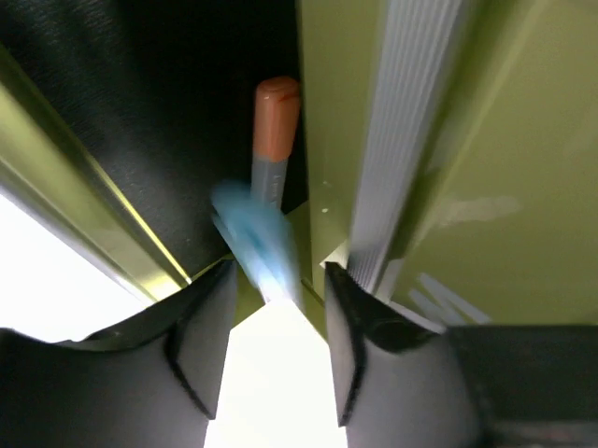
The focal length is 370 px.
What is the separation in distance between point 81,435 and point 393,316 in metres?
0.07

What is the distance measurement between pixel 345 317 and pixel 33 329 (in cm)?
23.2

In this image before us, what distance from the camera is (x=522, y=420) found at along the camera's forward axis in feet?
0.10

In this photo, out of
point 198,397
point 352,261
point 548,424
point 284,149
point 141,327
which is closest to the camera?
point 548,424

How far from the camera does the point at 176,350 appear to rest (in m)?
0.09

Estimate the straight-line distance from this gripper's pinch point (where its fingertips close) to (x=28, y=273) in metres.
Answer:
0.15

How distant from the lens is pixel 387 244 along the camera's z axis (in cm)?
9.9

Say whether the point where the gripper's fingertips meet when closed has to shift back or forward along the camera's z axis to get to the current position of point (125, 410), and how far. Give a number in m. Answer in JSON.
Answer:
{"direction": "back", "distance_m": 0.087}

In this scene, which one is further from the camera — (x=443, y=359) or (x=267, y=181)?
(x=267, y=181)

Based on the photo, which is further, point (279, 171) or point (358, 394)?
point (279, 171)

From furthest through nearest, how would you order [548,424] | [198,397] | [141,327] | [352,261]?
[352,261] → [198,397] → [141,327] → [548,424]

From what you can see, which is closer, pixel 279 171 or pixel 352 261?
pixel 352 261

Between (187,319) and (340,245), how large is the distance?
92 millimetres

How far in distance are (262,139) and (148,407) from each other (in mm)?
158

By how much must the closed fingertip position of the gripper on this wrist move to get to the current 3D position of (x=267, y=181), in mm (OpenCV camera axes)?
(-10, -45, 79)

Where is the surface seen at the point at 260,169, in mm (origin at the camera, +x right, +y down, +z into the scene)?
(-19, -35, 222)

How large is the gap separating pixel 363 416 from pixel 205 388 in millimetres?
52

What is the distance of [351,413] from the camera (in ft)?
0.31

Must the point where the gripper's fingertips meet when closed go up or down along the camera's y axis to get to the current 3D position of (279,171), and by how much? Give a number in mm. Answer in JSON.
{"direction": "up", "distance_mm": 52}

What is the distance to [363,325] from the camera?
8.2 centimetres

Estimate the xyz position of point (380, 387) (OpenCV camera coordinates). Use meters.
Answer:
(0.016, 0.028, 0.064)

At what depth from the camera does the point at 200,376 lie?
0.11m

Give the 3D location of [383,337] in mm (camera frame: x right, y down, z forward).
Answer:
(18, 22, 73)

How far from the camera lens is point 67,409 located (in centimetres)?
5.1

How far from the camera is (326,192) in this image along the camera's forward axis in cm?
15.3

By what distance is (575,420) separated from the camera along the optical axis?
0.03m

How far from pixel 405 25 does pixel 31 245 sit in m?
0.21
